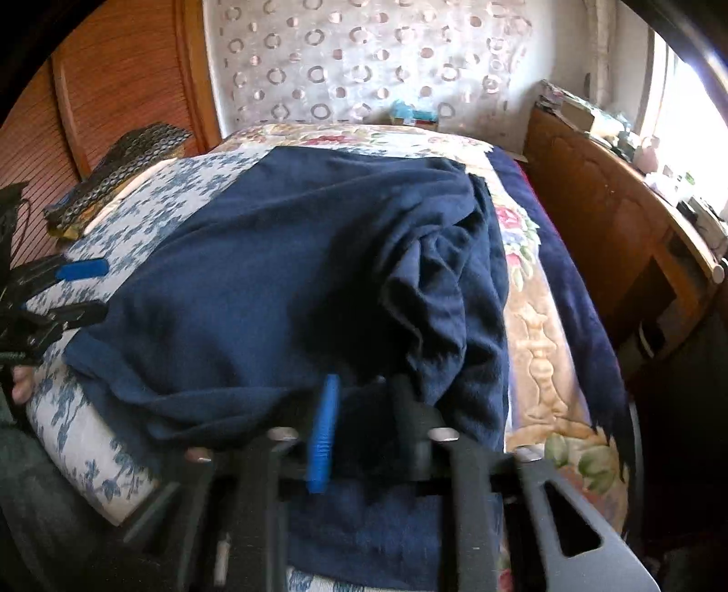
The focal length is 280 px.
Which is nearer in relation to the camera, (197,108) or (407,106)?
(197,108)

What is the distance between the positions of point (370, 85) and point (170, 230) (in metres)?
1.854

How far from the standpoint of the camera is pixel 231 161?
0.369 meters

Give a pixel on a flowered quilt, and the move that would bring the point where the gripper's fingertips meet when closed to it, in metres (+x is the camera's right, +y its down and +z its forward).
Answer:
(533, 319), offset (0.326, -0.021, 0.348)

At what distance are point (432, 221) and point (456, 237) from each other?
0.066 ft

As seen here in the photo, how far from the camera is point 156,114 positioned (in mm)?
710

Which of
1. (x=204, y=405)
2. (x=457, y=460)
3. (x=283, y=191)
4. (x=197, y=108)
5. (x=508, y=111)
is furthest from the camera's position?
(x=508, y=111)

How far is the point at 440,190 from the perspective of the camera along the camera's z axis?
0.207m

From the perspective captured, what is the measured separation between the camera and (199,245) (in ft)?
0.635

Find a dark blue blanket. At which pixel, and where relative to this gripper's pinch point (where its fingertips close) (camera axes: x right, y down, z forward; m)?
(587, 301), offset (0.507, -0.060, 0.366)

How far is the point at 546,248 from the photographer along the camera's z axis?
0.620 m

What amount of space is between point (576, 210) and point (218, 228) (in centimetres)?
151.4

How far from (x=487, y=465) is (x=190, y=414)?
137 mm

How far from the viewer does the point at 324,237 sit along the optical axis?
0.663ft

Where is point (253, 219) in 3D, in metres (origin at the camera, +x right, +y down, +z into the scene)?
(-0.085, -0.072, 0.204)

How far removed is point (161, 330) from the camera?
5.91 inches

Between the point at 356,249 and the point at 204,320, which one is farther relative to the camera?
the point at 356,249

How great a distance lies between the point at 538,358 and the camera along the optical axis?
424 mm

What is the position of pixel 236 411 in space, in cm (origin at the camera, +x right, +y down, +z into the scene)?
(-6.2, 4.9, 12.5)
